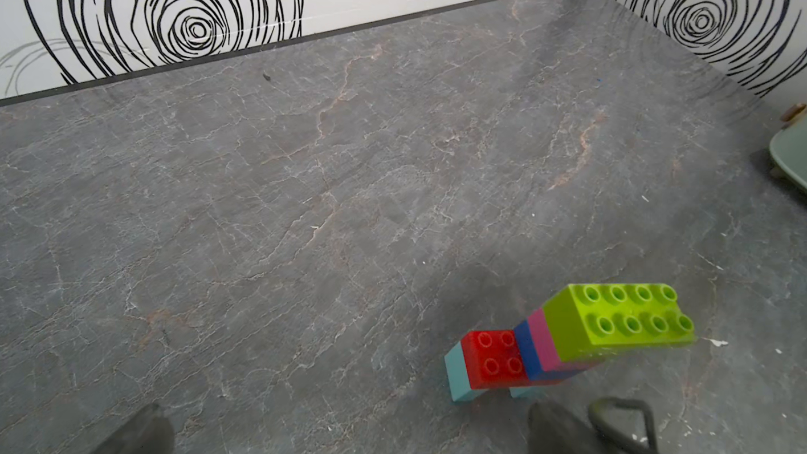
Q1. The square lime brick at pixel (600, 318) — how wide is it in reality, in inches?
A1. 1.3 inches

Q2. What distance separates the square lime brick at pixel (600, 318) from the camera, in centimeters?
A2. 20.0 centimeters

